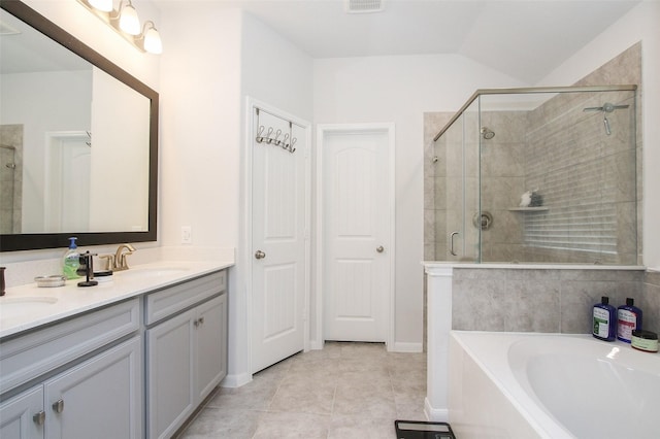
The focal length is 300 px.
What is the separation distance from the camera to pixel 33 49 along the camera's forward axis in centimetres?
139

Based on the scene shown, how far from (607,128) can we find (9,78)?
311 cm

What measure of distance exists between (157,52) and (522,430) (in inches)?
108

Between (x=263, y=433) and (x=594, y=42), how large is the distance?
323cm

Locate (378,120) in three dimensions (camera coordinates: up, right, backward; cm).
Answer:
(97, 48, -292)

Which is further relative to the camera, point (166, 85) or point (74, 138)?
point (166, 85)

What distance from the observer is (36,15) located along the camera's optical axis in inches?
54.7

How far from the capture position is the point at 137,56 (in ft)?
6.75

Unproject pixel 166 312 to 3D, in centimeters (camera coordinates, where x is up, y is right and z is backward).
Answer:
(-46, -81, -149)

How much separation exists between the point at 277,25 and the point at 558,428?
9.63ft

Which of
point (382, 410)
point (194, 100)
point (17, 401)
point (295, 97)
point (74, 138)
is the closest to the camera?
point (17, 401)

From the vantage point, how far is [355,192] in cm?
302

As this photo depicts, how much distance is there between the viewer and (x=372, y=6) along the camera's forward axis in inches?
88.7

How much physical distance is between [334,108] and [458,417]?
103 inches

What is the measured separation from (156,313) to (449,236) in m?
2.11

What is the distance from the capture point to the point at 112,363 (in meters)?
1.17

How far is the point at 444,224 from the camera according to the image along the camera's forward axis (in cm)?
264

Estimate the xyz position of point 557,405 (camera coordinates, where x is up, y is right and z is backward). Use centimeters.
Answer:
(-85, 104, -137)

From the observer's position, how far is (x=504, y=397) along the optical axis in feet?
3.58

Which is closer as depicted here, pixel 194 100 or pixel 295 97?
pixel 194 100

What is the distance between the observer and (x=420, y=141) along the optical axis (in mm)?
2891

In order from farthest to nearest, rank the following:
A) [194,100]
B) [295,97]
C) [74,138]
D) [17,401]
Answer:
[295,97]
[194,100]
[74,138]
[17,401]
